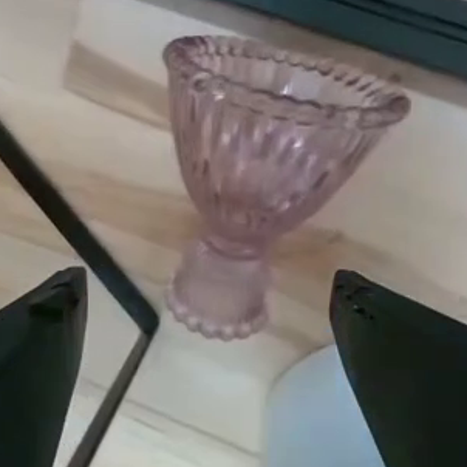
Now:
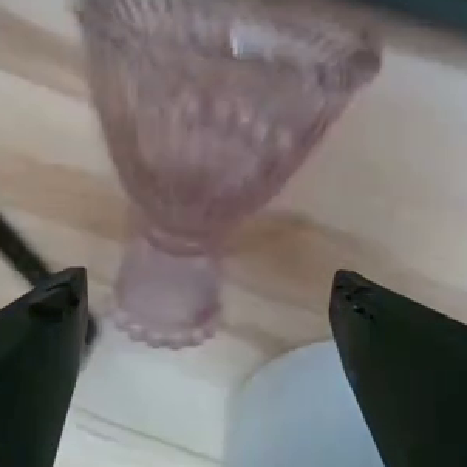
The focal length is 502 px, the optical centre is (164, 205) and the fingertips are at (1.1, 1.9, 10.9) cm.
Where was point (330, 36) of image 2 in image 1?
[369, 81]
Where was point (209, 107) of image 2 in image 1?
[267, 137]
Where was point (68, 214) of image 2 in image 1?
[139, 222]
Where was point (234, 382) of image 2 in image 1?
[271, 377]
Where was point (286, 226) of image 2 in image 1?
[324, 240]
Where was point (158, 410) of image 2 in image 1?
[203, 401]
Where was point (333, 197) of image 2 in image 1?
[366, 216]
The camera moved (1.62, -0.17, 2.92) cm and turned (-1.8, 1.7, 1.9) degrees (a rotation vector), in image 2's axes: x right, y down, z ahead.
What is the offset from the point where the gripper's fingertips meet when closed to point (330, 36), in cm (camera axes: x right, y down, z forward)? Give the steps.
Match in image 1: (369, 81)
Lens distortion: small
With the camera's turn undone = (369, 81) rotated by (1.8, -1.7, -1.9) degrees = (349, 59)
Parallax in y = 59 - 36 = 23 px
Pixels from centre = 59 - 205 = -146 px
Depth = (focal length * move down - pixels from centre * move ahead) / parallax = (502 * (-0.17) - (-146) * 2.92) / 23 = (-85.34 - (-426.32)) / 23 = 340.98 / 23 = 14.8 cm
Right of the camera = (x - centre x) * depth / focal length = (330 - 164) * 14.8 / 502 = 4.9 cm
Down from the camera = (y - centre y) * depth / focal length = (36 - 205) * 14.8 / 502 = -5.0 cm
Offset = (right, down, depth) - fingertips = (4.9, -5.0, 14.8) - (1.1, 1.9, 10.9) = (3.8, -6.9, 3.9) cm
Would closing now pinch that exact spot? no
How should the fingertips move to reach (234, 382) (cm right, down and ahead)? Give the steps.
Match in image 1: (271, 377)
Lens distortion: small
With the camera's turn undone = (271, 377) rotated by (1.8, -1.7, -1.9) degrees = (260, 355)
Parallax in y = 355 - 382 = -27 px
Pixels from centre = 355 - 205 = 150 px
Depth = (focal length * move down - pixels from centre * move ahead) / parallax = (502 * (-0.17) - 150 * 2.92) / (-27) = (-85.34 - 438) / (-27) = -523.34 / (-27) = 19.4 cm
Right of the camera = (x - centre x) * depth / focal length = (234 - 164) * 19.4 / 502 = 2.7 cm
Down from the camera = (y - centre y) * depth / focal length = (382 - 205) * 19.4 / 502 = 6.8 cm
Offset = (right, down, depth) - fingertips = (2.7, 6.8, 19.4) - (1.1, 1.9, 10.9) = (1.6, 4.9, 8.5) cm
Would closing now pinch that exact spot? no
